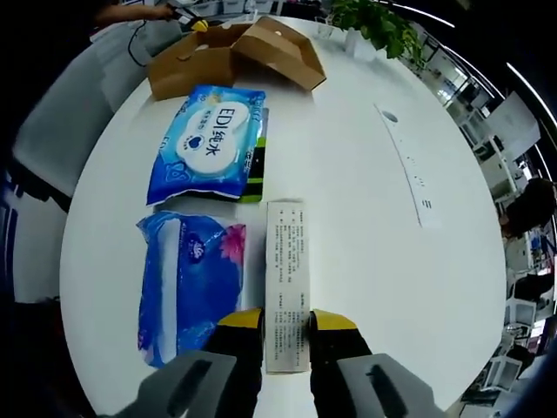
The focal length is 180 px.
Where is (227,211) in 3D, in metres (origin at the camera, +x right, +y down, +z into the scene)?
(-0.060, -0.013, 0.182)

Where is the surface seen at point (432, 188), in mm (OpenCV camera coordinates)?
(275, -67, 260)

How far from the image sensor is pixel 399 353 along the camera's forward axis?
159mm

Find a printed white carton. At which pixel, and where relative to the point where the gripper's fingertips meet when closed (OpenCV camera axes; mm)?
[286,283], offset (-11, -18, -17)

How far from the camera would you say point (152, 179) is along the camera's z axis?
0.14 meters

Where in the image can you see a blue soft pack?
(191,283)

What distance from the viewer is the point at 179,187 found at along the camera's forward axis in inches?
5.66

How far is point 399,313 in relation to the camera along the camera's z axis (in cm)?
17.7

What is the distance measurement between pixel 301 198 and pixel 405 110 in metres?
0.44

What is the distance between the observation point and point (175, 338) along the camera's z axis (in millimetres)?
83

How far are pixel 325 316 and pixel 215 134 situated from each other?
0.19 metres

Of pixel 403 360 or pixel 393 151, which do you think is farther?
pixel 393 151

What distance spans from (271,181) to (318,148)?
86mm

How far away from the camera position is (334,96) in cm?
28.9

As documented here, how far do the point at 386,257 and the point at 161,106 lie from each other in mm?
423

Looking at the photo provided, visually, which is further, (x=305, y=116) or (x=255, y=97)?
(x=305, y=116)

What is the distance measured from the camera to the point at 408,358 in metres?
0.16

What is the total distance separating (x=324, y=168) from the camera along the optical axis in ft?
0.72

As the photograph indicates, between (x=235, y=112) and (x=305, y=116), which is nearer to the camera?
(x=235, y=112)
